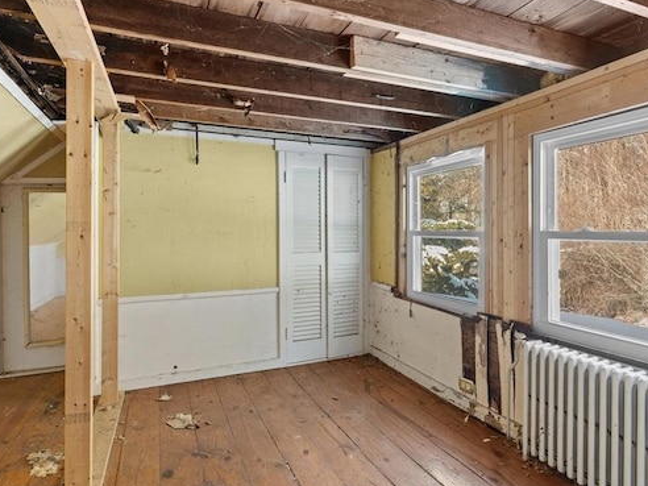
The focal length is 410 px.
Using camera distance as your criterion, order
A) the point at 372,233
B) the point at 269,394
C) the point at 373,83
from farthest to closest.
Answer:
the point at 372,233, the point at 269,394, the point at 373,83

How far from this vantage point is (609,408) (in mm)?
1829

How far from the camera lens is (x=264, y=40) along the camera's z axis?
191 cm

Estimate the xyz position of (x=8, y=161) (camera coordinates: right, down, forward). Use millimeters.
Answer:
(-2470, -645, 3263)

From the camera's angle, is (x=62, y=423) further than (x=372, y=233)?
No

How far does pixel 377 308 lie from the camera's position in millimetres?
4116

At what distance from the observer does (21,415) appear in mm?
2922

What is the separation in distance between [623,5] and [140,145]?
329 cm

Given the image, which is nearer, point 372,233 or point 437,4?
point 437,4

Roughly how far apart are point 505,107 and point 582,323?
1.40 m

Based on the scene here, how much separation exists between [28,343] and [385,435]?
3.24m

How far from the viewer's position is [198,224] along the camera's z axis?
11.8 ft

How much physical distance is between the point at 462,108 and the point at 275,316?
7.96ft

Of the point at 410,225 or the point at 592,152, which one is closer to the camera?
the point at 592,152

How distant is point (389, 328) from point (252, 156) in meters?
2.08

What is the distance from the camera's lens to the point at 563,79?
2.20 metres

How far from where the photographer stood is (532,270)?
2.38 meters

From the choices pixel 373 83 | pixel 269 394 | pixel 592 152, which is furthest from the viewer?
pixel 269 394

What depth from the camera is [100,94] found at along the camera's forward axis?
232 centimetres

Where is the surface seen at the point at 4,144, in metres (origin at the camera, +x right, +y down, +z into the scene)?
(-2.21, -0.69, 2.88)

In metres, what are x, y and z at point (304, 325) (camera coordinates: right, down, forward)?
(-0.18, 0.81, 3.98)

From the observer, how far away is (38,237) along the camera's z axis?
3.84m

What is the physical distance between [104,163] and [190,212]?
876 mm
